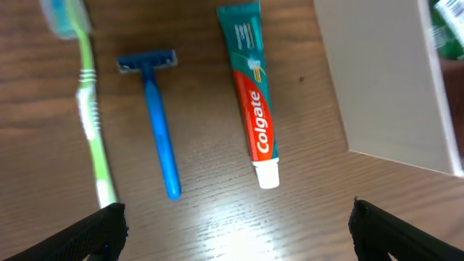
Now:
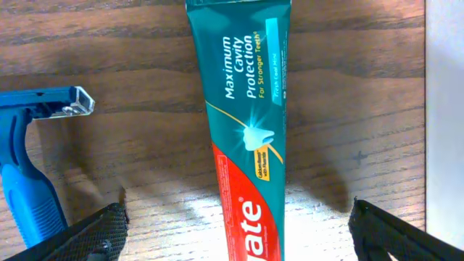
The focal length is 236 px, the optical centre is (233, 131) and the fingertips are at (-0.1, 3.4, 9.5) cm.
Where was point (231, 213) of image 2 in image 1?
[246, 98]
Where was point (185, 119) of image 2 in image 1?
[218, 66]
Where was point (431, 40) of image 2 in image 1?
[320, 24]
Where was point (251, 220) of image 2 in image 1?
[255, 100]
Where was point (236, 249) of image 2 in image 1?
[250, 115]
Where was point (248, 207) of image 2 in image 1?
[253, 94]
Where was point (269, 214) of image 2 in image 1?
[263, 97]
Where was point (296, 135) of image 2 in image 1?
[270, 70]
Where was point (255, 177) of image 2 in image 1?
[255, 80]
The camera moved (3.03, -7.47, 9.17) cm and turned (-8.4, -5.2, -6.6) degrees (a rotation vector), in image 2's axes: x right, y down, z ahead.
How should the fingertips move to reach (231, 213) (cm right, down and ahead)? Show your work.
In image 1: (246, 98)
Lens distortion: small
With the camera's turn undone = (246, 98) rotated by (8.4, 5.2, 6.6) degrees = (274, 64)
Parallax in y = 64 − 213 = -149 px
Pixels from centre = 64 − 131 = -67 px
Depth = (focal length × move down − pixels from centre × move ahead) ÷ parallax = (236 × (-7.47) − (-67) × 9.17) ÷ (-149) = (-1762.92 − (-614.39)) ÷ (-149) = -1148.53 ÷ (-149) = 7.7 cm
Right of the camera = (x − centre x) × depth ÷ focal length = (231 − 233) × 7.7 ÷ 236 = -0.1 cm
Down from the camera = (y − centre y) × depth ÷ focal length = (213 − 131) × 7.7 ÷ 236 = 2.7 cm
From the fingertips = (right, down, depth) − fingertips = (-0.1, 2.7, 7.7) − (-0.1, 3.4, 9.5) = (0.0, -0.7, -1.8) cm
Between the fingers? maybe
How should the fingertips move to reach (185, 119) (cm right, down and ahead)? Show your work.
In image 1: (218, 66)
Lens distortion: small
With the camera's turn undone = (218, 66) rotated by (8.4, 5.2, 6.6) degrees = (249, 27)
Parallax in y = 27 − 119 = -92 px
Pixels from centre = 27 − 131 = -104 px
Depth = (focal length × move down − pixels from centre × move ahead) ÷ parallax = (236 × (-7.47) − (-104) × 9.17) ÷ (-92) = (-1762.92 − (-953.68)) ÷ (-92) = -809.24 ÷ (-92) = 8.8 cm
Right of the camera = (x − centre x) × depth ÷ focal length = (185 − 233) × 8.8 ÷ 236 = -1.8 cm
Down from the camera = (y − centre y) × depth ÷ focal length = (119 − 131) × 8.8 ÷ 236 = -0.4 cm
From the fingertips = (right, down, depth) − fingertips = (-1.8, -0.4, 8.8) − (-0.1, 3.4, 9.5) = (-1.7, -3.8, -0.7) cm
Between the fingers? no
